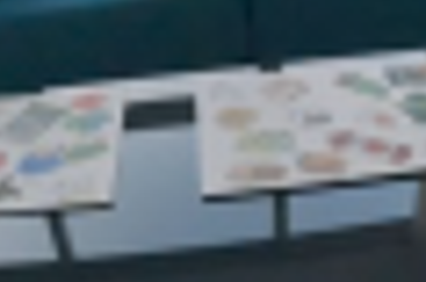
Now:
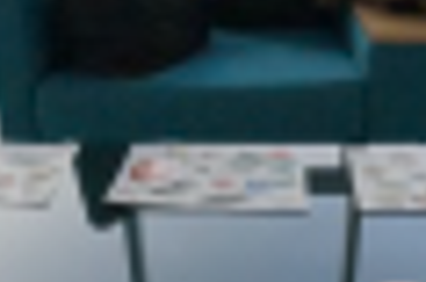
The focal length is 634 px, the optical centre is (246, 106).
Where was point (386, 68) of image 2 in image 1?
out of view
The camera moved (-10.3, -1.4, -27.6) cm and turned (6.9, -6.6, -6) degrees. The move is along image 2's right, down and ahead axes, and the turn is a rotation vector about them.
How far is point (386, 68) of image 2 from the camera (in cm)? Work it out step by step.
Match in image 1: out of view, so can't triangulate
Depth ≈ 106.0 cm
